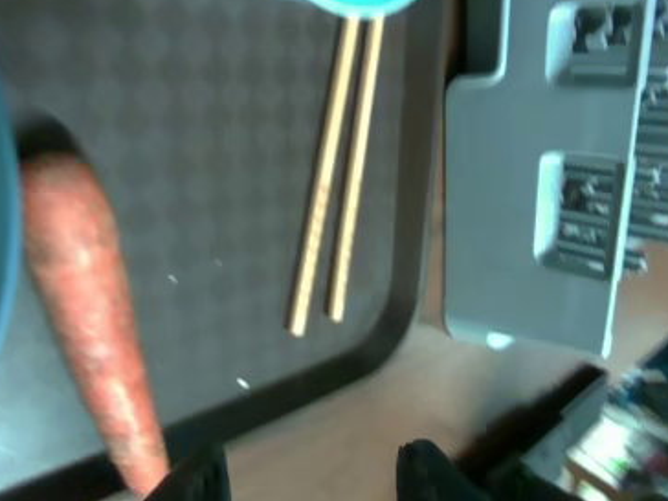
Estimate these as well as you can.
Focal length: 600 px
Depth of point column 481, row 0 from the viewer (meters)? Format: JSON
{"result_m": 0.311}
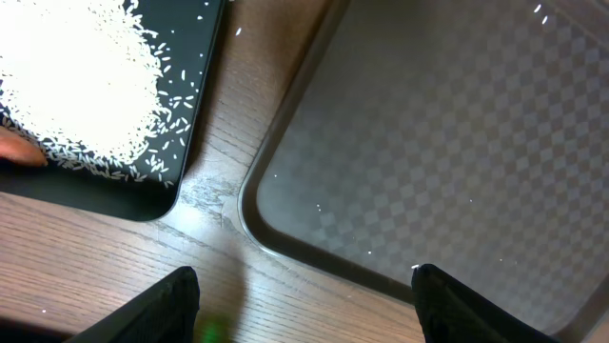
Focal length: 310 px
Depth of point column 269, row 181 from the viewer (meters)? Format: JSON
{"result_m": 0.259}
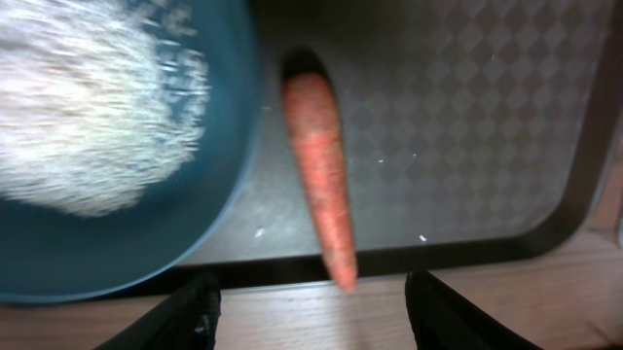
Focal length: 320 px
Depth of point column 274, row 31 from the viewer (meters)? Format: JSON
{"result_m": 0.167}
